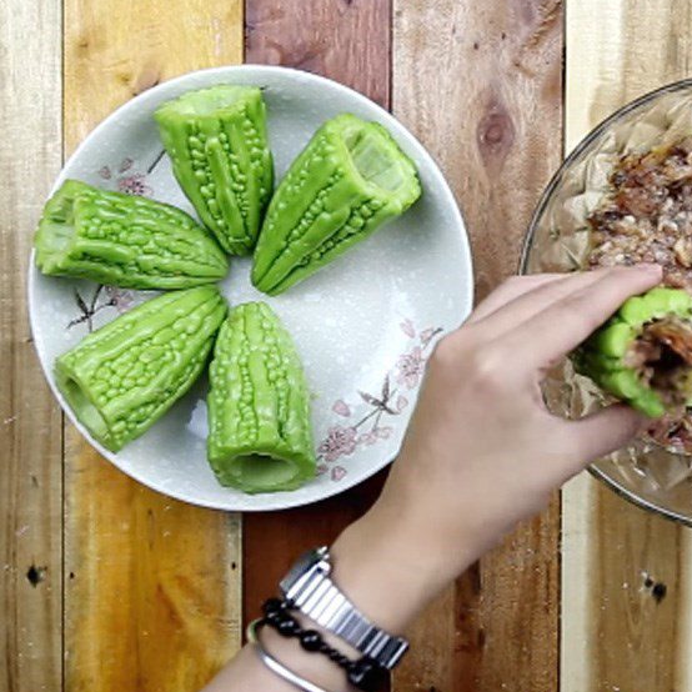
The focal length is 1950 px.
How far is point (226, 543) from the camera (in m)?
0.958
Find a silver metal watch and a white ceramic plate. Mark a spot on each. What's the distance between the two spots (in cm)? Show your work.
Silver metal watch: at (337, 610), depth ≈ 76.4 cm
White ceramic plate: at (320, 312), depth ≈ 94.0 cm
Gap in the image plane ≈ 11.5 cm
Depth gap = 94.0 − 76.4 = 17.6 cm
Straight-line distance = √(gap in the image plane² + depth gap²) = √(11.5² + 17.6²) = 21.0 cm
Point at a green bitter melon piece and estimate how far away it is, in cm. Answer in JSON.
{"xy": [123, 240], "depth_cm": 89.8}
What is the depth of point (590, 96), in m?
0.945
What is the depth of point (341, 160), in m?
0.879
